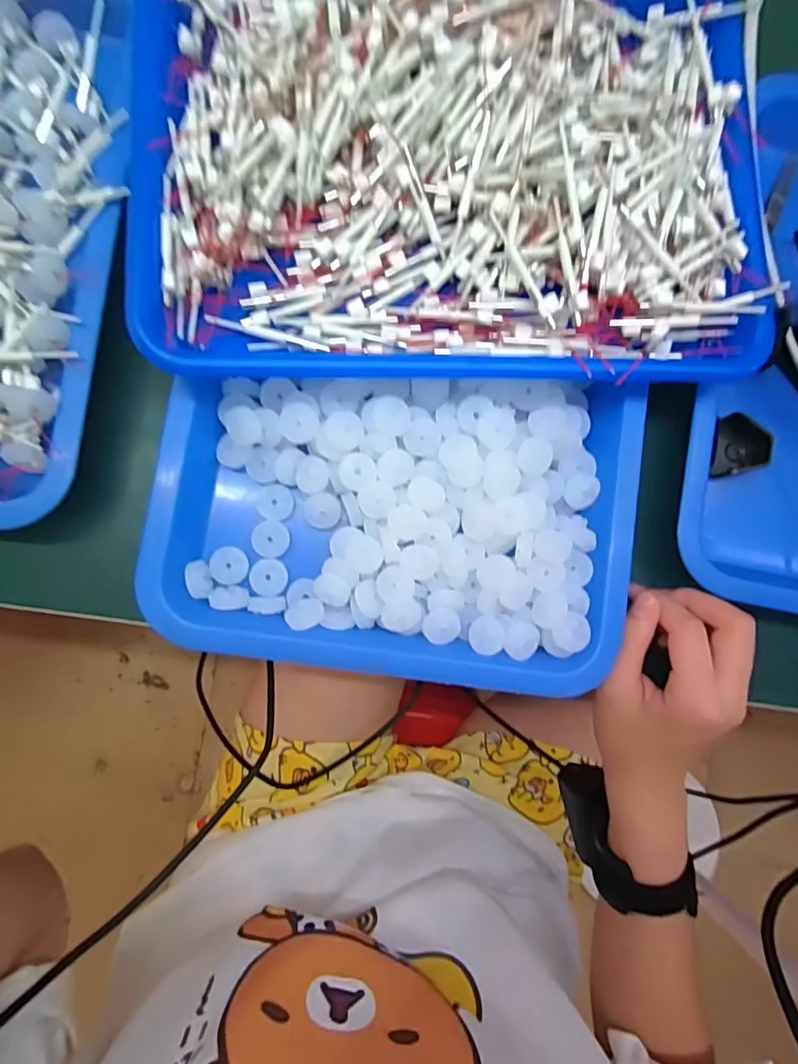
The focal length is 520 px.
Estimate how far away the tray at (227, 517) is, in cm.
29.8
